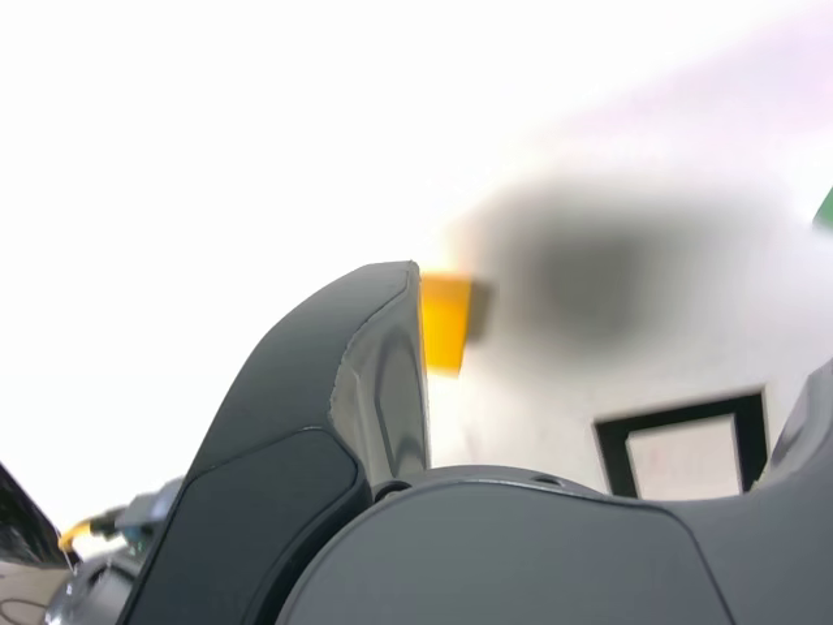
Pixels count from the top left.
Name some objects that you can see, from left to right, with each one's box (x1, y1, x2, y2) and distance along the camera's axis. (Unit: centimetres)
- yellow block: [420, 275, 471, 375]; 26.5 cm
- black square frame: [595, 392, 768, 497]; 29.9 cm
- green block: [815, 189, 833, 227]; 24.2 cm

